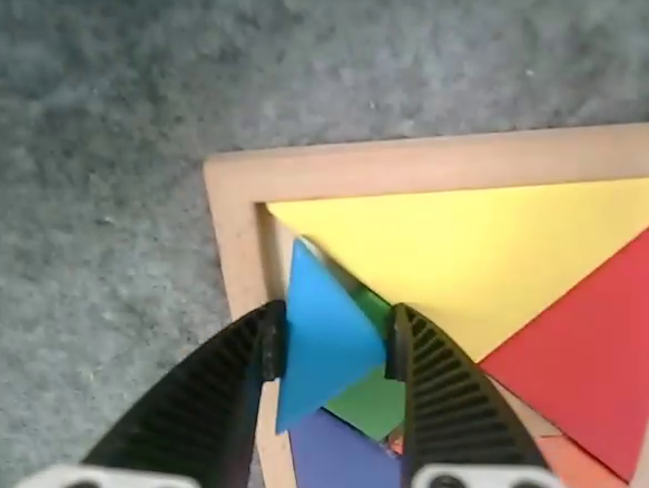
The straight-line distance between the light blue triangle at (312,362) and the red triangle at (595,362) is 7.5 centimetres.
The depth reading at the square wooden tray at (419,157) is 11.1 centimetres.
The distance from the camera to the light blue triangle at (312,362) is 11.9 centimetres.
